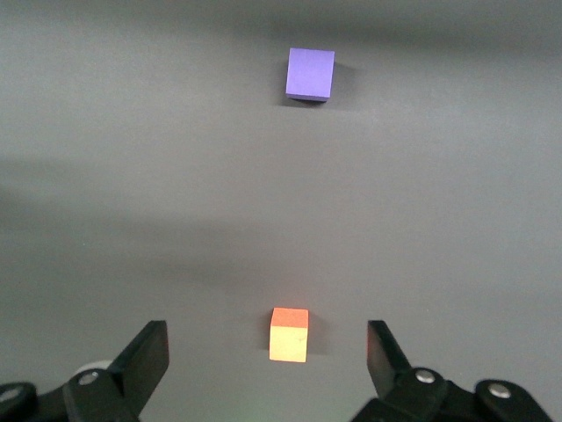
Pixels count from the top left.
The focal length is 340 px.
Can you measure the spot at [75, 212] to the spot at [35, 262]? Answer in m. approximately 0.132m
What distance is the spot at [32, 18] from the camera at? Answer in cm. approximately 53.0cm
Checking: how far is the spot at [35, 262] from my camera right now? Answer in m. approximately 0.619m
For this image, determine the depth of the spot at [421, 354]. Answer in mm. approximately 602mm
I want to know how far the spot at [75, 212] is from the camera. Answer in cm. approximately 59.3cm
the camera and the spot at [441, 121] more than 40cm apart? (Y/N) Y
